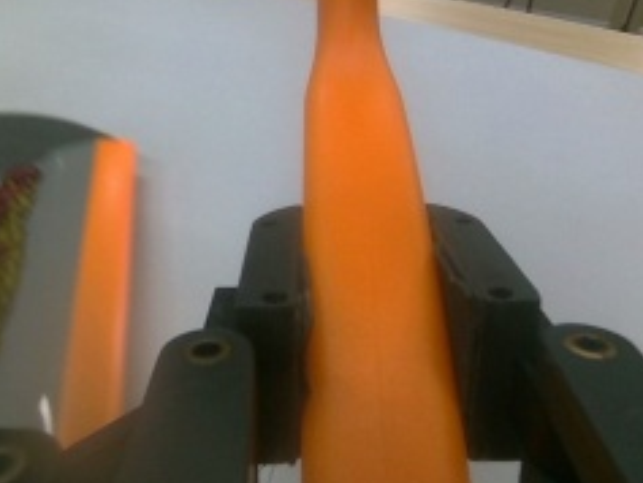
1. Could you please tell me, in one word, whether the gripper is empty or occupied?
Occupied
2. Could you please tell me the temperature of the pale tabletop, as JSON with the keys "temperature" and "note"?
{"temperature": null, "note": "I can't tell the tabletop's temperature from the photo."}
3. what depth is the brush handle at [364, 166] at
Answer in centimetres. A rough figure will do.
11
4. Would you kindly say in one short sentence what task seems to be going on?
The gripper seems to be holding an orange handle, perhaps to sweep something into the grey pan with the orange edge.
5. Give the depth of point [489, 421] relative to the camera. Answer in centimetres. A rough figure will do.
8
6. Is point [156, 112] less than 20 cm away from where the picture was taken?
No.
